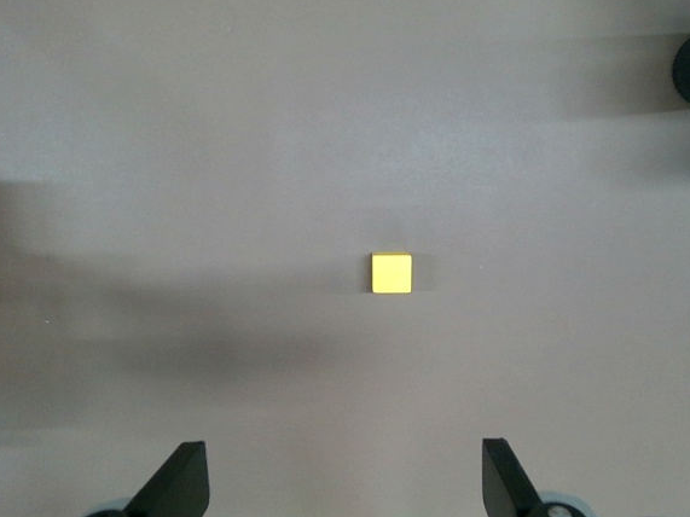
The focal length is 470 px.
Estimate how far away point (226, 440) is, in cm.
69.9
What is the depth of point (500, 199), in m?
0.648
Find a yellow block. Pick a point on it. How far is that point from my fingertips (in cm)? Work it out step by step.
Where the fingertips would meet: at (345, 448), depth ~ 16.4 cm
Yellow block: at (390, 267), depth ~ 61.6 cm
Ahead = object depth - fingertip depth = 61.6 - 16.4 = 45.2 cm
Right of the fingertips ~ 3.0 cm
Down from the fingertips ~ -7.4 cm
Distance = sqrt(ahead**2 + right**2 + down**2) = sqrt(45.2**2 + 3.0**2 + (-7.4)**2) = 45.9 cm
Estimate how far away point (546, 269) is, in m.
0.664
